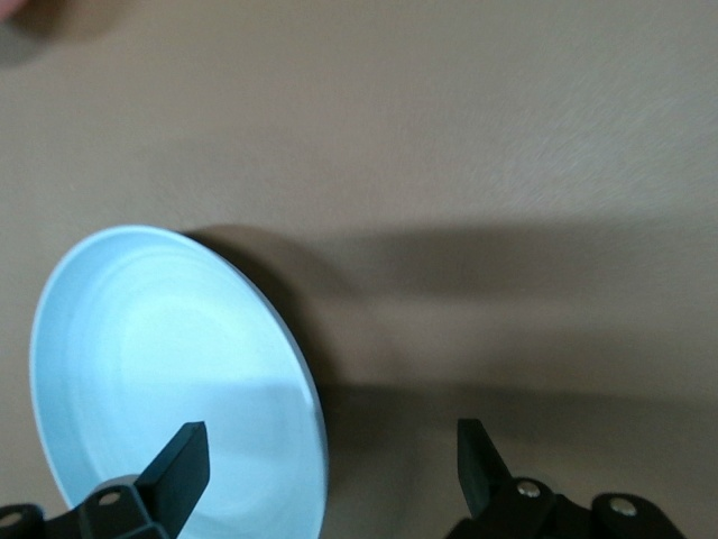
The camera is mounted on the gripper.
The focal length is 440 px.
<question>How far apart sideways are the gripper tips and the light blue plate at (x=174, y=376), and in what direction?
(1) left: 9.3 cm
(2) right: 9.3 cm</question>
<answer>1</answer>
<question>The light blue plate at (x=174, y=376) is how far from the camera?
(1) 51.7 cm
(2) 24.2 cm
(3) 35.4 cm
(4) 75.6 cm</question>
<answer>2</answer>
